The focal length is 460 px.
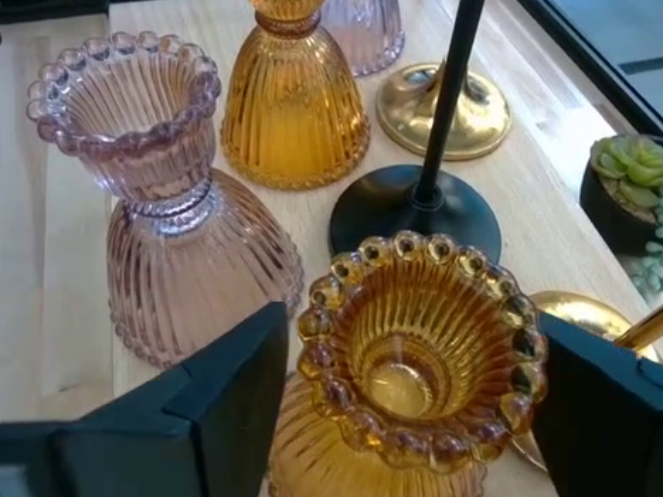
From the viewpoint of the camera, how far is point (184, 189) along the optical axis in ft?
0.379

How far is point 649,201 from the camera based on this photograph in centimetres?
30.2

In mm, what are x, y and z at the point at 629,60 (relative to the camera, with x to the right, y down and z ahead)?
(1286, -813, 1885)

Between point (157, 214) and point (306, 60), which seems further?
point (306, 60)

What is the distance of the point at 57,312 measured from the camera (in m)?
0.328

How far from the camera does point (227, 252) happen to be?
0.139m

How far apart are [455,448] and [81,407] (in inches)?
11.51

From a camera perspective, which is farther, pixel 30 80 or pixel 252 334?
pixel 30 80

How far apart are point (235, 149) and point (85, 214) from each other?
229mm

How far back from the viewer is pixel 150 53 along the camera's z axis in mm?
109

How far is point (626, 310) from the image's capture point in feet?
0.548

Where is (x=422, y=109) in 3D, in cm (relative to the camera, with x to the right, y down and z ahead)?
(4.3, -6.5, 21.3)

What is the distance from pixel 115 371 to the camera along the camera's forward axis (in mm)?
159

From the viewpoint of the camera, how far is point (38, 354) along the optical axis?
31.1cm

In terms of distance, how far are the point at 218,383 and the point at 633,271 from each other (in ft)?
1.118

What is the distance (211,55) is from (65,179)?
0.705ft

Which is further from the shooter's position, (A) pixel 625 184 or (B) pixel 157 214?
(A) pixel 625 184

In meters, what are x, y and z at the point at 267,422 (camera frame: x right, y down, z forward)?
(-0.012, 0.033, 0.088)

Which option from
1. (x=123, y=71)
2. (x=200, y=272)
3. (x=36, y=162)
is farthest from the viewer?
(x=36, y=162)

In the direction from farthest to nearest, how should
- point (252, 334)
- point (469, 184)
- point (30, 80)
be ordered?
point (30, 80)
point (469, 184)
point (252, 334)

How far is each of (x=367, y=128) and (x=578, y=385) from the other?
164 millimetres

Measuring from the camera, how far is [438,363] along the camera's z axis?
85 millimetres

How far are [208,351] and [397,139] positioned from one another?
0.535ft
